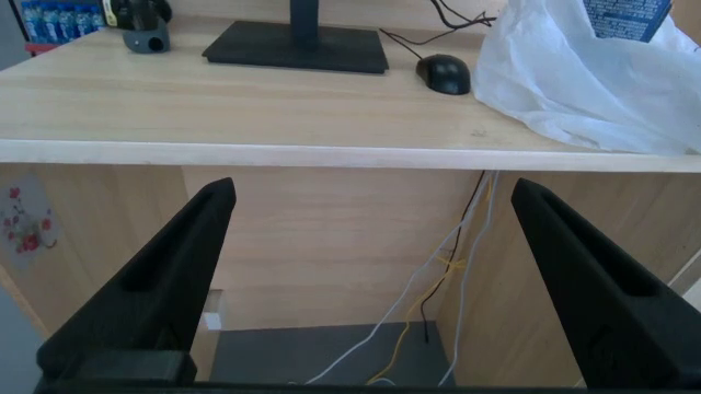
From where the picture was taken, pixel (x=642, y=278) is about 3.3 inches away.
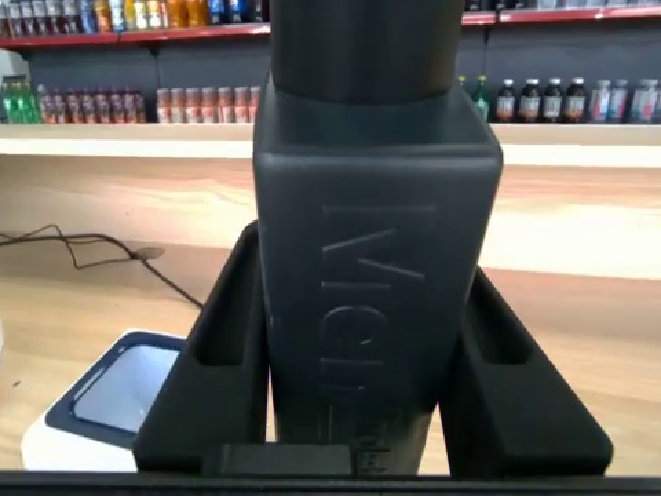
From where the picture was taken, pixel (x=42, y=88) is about 81.9 inches away.
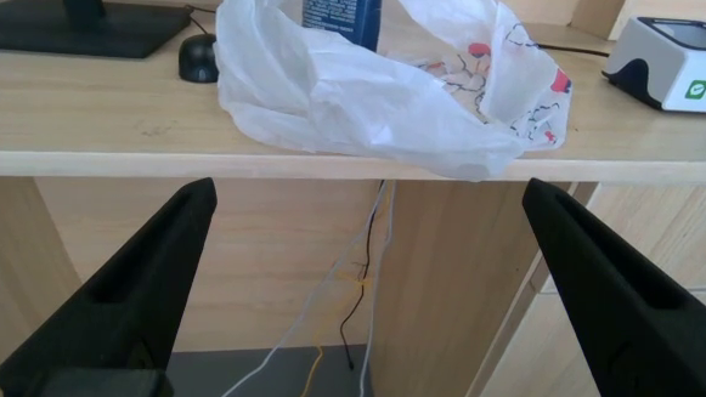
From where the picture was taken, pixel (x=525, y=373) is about 19.4 inches away.
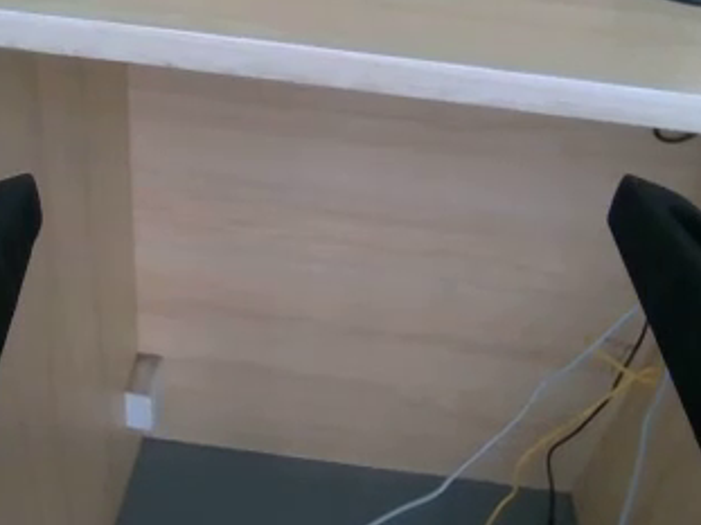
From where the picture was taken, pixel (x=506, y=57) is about 13.5 inches away.
